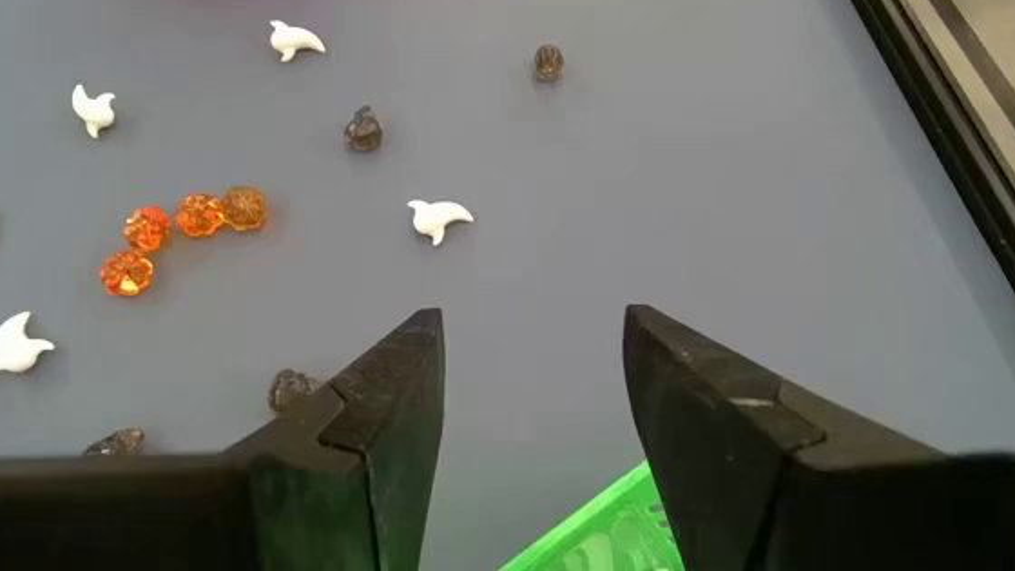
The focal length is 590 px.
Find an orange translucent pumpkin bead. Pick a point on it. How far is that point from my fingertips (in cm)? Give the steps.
Where the fingertips would meet: at (532, 347), depth ≈ 10.9 cm
Orange translucent pumpkin bead: at (198, 211), depth ≈ 30.2 cm
Ahead = object depth - fingertip depth = 30.2 - 10.9 = 19.3 cm
Right of the fingertips ≈ -15.2 cm
Down from the fingertips ≈ -3.7 cm
Distance = √(ahead² + right² + down²) = √(19.3² + (-15.2)² + (-3.7)²) = 24.8 cm
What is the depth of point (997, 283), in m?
0.317
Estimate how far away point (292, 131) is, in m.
0.337
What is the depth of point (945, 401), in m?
0.286
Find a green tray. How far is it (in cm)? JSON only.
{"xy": [613, 537], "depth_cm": 23.9}
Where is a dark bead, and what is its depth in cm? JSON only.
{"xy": [363, 129], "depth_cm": 32.9}
